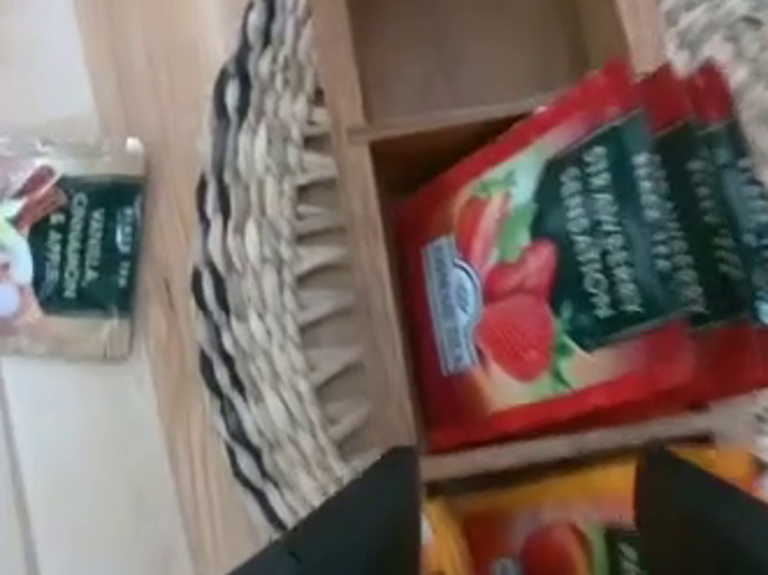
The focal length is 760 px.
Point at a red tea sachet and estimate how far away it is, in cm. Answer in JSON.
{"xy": [551, 330], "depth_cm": 15.5}
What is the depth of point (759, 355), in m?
0.142
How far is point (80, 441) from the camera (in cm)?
21.7
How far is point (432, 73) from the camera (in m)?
0.217
